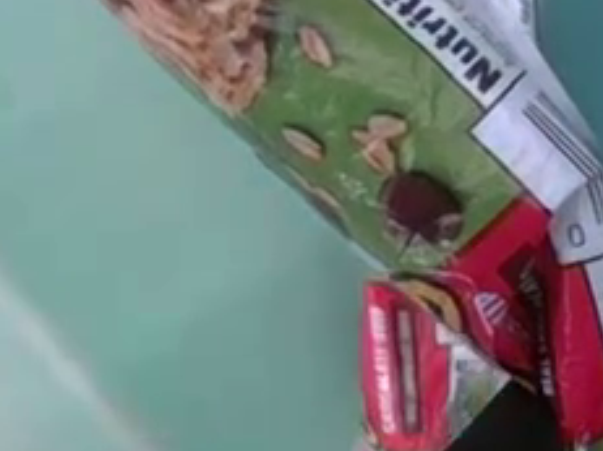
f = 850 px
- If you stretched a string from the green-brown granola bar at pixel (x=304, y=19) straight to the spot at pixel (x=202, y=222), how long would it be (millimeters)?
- approximately 106 millimeters
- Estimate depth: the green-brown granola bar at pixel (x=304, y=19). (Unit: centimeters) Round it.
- approximately 8 centimeters
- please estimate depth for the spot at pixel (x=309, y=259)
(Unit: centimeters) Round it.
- approximately 18 centimeters
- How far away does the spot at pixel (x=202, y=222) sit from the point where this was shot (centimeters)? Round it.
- approximately 18 centimeters
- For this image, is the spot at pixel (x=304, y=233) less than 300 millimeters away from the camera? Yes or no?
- yes
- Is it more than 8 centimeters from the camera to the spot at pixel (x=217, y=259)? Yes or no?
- yes
